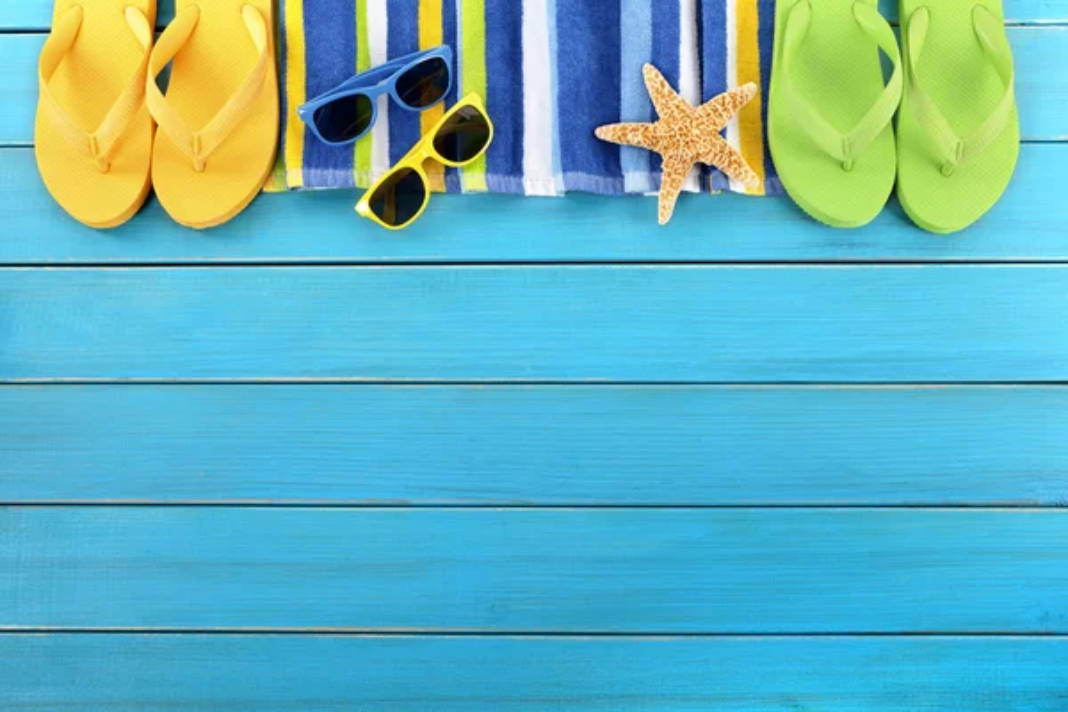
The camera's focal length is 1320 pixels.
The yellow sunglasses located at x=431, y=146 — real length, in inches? 5.5 inches
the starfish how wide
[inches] 5.6 inches
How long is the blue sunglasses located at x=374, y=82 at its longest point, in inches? 5.4 inches
